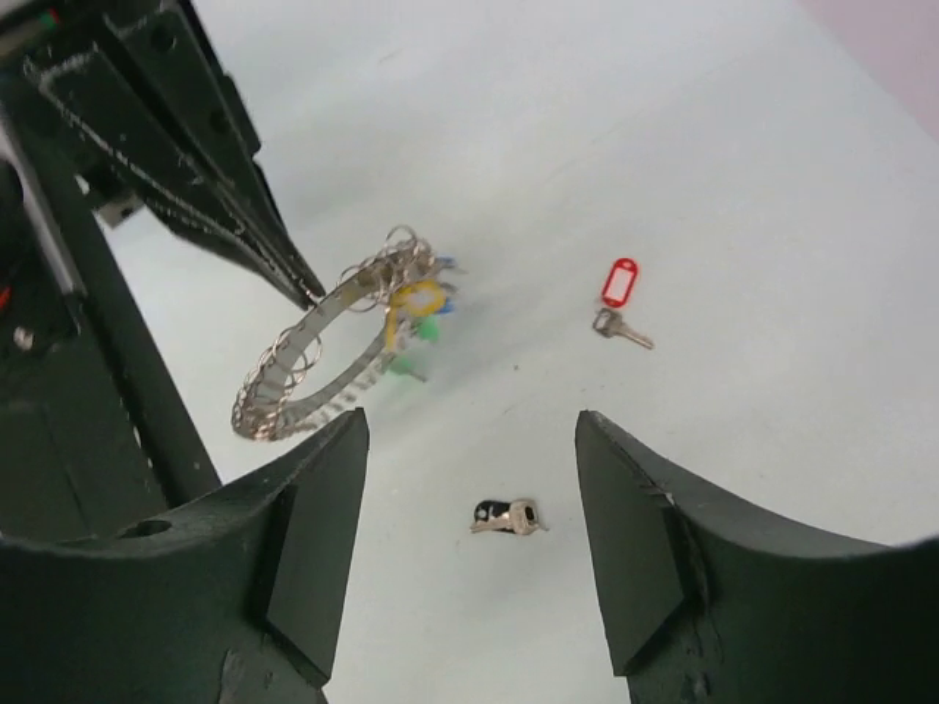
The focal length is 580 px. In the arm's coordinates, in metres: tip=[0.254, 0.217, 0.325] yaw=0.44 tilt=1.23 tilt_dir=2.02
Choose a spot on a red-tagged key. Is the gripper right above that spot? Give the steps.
Red-tagged key: at (618, 289)
Going straight down, the gripper lands at: (482, 514)
Gap right in the picture: about 0.117 m
Gap up in the picture: about 0.185 m
Picture right, in the arm's axes = (cos(yaw), sin(yaw)) = (cos(0.44), sin(0.44)) = (0.905, 0.426)
Picture up, in the arm's axes = (-sin(yaw), cos(yaw)) = (-0.426, 0.905)
Move = gap right * picture right + gap up * picture up = 0.117 * (0.905, 0.426) + 0.185 * (-0.426, 0.905) = (0.027, 0.217) m
New position = tip + move = (0.254, 0.217) + (0.027, 0.217) = (0.281, 0.434) m
Distance to move = sqrt(0.027^2 + 0.217^2) = 0.219 m
Lined up (within 0.02 m)? 0.219 >= 0.02, so no
